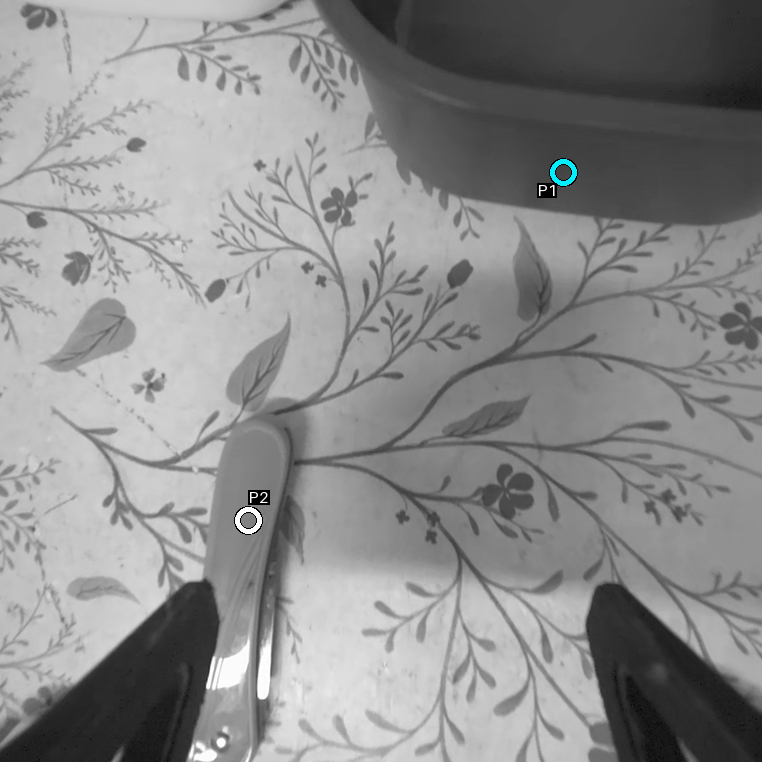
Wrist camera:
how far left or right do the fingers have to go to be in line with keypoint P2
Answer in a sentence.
The left-right offset of keypoint P2 with respect to the end effector is 2.0 in to the left.
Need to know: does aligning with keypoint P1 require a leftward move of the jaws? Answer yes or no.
no
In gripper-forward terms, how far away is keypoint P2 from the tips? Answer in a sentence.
Measured along the approach axis, the fingertips are short of keypoint P2 by 1.8 in.
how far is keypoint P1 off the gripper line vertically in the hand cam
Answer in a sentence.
In the tool frame, the up-or-down offset from the tool line to keypoint P1 is 3.0 in up.
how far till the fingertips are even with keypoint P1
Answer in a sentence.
Along where the gripper points, the separation between its tips and keypoint P1 is 2.6 in.
